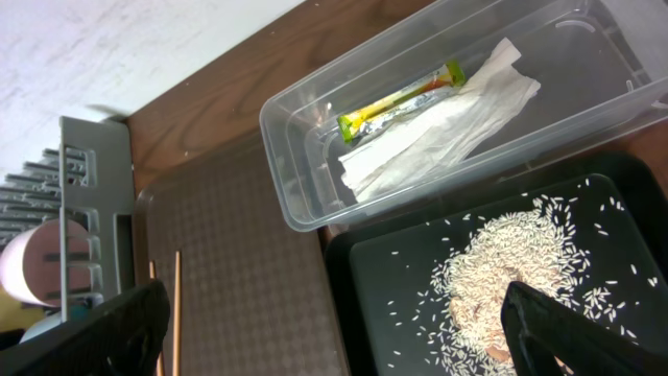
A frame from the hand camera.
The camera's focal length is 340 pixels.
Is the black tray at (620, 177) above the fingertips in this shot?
yes
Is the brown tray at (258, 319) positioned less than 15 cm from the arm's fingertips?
no
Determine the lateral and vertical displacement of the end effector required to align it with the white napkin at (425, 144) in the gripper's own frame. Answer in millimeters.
right 93 mm; down 32 mm
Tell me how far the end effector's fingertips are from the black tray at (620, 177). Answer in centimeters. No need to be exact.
31 cm
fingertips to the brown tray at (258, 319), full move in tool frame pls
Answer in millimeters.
left 88 mm; down 237 mm; forward 226 mm
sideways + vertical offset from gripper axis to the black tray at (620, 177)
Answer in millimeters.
right 239 mm; down 37 mm
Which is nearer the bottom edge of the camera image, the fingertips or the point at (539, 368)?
the point at (539, 368)
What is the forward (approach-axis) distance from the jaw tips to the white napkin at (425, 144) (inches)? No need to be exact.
10 in
